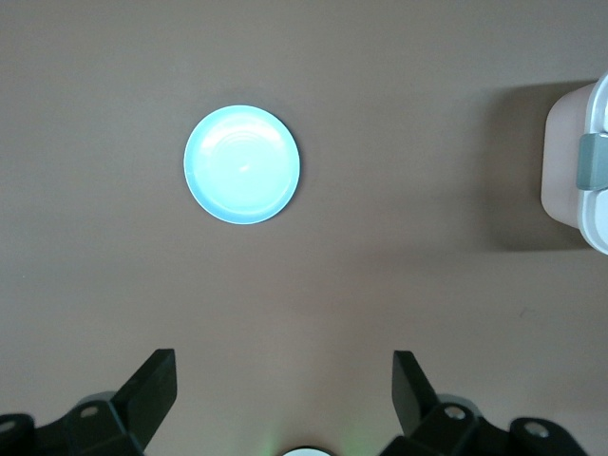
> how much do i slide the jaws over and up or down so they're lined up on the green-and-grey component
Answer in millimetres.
339 mm to the right, then 104 mm up
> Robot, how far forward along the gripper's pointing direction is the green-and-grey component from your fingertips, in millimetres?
267 mm
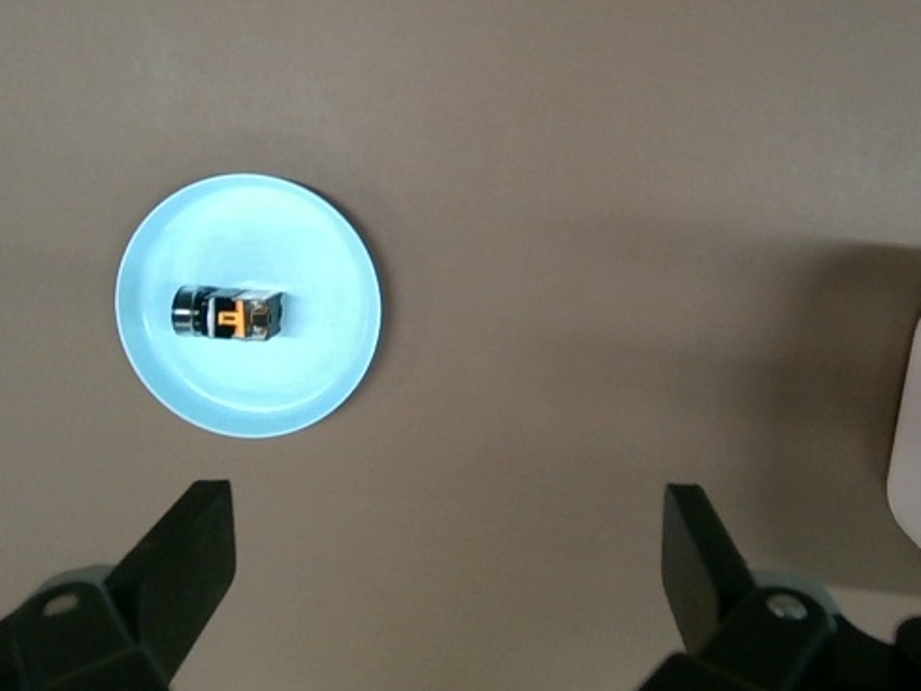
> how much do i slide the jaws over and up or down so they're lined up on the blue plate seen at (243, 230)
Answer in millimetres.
164 mm to the left, then 43 mm up
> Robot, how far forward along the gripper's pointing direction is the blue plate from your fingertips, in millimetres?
348 mm
